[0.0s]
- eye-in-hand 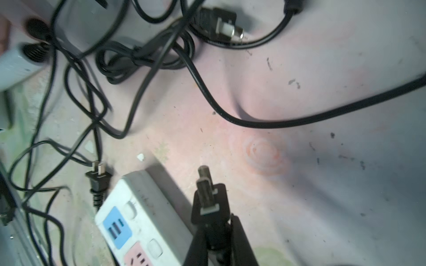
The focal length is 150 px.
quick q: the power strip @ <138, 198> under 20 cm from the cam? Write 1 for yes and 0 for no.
1
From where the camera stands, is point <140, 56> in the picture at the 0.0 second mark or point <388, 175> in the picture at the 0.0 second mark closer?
point <388, 175> in the picture at the 0.0 second mark
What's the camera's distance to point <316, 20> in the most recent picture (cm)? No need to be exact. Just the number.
11
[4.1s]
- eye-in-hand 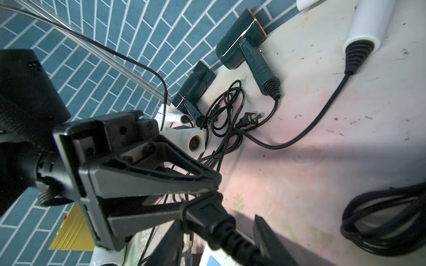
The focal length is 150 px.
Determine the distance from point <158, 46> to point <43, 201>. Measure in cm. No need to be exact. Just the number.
55
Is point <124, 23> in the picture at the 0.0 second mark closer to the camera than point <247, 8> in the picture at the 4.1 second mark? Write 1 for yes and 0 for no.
1
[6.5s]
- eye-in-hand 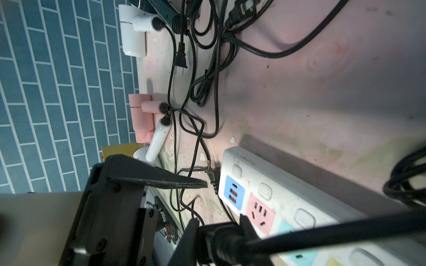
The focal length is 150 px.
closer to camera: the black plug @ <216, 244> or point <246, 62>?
black plug @ <216, 244>
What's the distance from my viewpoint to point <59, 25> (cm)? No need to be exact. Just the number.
50
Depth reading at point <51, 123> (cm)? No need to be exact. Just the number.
54
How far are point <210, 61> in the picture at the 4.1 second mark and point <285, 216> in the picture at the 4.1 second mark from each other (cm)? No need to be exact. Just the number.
50
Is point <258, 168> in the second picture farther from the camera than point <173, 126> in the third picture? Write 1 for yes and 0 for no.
0
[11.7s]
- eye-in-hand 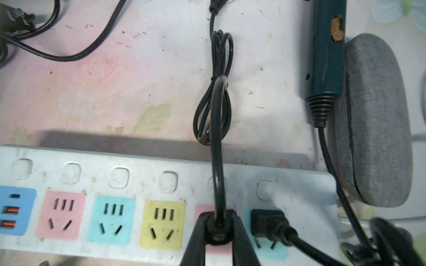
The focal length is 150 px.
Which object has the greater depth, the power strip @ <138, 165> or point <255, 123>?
point <255, 123>
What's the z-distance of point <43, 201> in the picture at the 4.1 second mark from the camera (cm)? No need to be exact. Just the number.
12
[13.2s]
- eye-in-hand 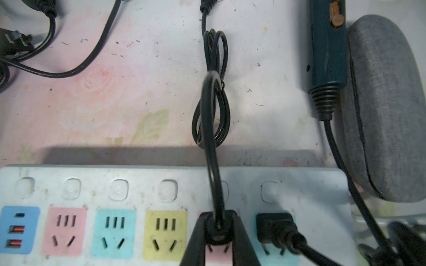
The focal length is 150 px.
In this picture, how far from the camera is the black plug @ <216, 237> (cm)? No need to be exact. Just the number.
7
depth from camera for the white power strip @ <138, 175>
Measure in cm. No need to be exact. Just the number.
12
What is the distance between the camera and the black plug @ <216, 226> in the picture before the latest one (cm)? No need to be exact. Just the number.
8
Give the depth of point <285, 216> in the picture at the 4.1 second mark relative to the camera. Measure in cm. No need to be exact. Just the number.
16
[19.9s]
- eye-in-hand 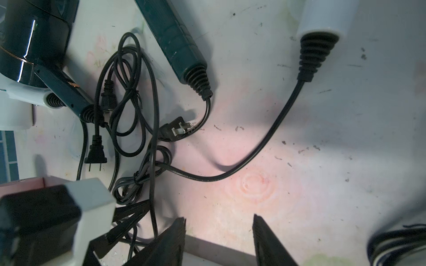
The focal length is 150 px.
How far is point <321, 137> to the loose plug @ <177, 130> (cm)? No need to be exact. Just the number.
14
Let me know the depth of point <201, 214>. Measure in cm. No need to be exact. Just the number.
18
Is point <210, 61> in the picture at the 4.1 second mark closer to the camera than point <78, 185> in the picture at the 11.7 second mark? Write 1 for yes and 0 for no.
0
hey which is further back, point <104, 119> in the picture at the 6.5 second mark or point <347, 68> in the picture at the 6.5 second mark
point <104, 119> in the picture at the 6.5 second mark
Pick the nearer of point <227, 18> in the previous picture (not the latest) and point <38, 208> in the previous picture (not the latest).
point <38, 208> in the previous picture (not the latest)
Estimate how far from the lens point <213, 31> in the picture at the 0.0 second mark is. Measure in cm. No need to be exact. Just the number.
12
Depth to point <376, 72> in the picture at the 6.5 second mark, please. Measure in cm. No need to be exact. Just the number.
11
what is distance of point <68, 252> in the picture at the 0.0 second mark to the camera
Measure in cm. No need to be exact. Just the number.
26
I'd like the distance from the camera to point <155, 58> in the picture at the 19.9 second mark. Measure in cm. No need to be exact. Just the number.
20
